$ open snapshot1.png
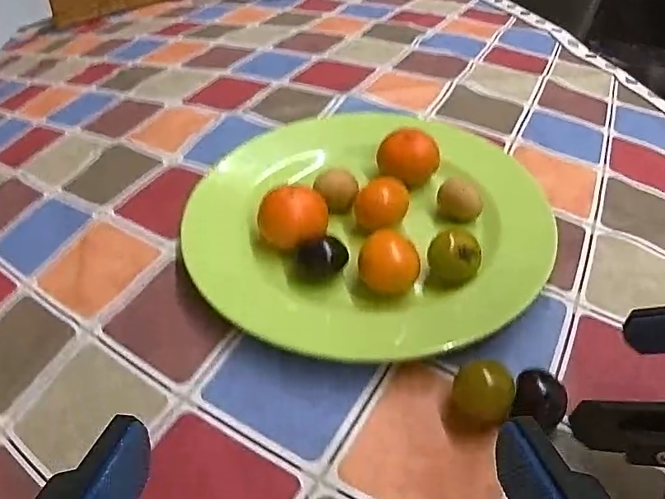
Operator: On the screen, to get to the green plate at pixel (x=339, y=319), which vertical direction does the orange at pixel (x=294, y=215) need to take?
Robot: down
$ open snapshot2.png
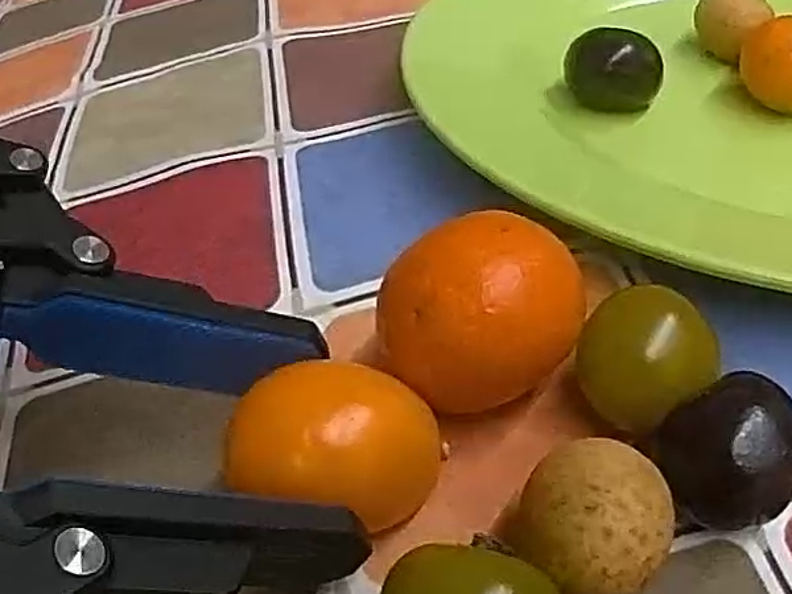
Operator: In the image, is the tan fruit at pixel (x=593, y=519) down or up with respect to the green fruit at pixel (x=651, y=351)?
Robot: down
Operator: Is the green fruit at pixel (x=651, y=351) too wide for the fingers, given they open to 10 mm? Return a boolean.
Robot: true
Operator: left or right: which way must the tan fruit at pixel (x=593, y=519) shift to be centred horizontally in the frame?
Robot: left
